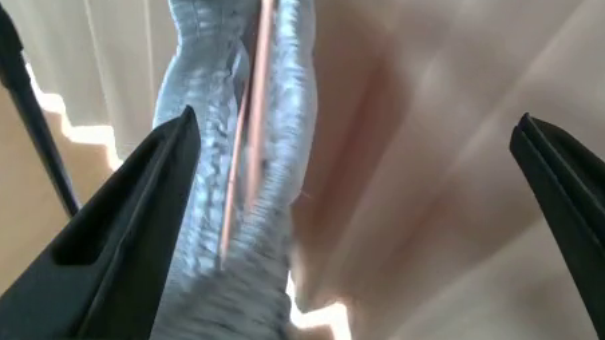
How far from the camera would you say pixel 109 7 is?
627mm

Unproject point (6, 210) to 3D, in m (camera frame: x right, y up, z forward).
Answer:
(-0.704, -0.096, 1.085)

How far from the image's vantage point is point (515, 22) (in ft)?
1.095

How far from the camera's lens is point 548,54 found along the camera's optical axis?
334mm

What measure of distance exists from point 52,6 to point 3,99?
27.20 inches

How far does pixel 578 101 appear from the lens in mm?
346

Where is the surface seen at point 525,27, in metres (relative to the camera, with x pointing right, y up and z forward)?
(0.177, 0.113, 0.331)

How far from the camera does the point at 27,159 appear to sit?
3.798ft

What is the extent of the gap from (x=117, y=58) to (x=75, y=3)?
0.308 feet

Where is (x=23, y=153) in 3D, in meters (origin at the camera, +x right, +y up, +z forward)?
(-0.716, 0.044, 1.162)

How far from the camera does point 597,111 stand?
13.54 inches

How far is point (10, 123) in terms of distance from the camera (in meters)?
1.197

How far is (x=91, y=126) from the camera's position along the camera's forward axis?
0.918m

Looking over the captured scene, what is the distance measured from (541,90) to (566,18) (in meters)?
0.068

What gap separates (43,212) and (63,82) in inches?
15.79

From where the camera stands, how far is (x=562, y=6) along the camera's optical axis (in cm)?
30.3
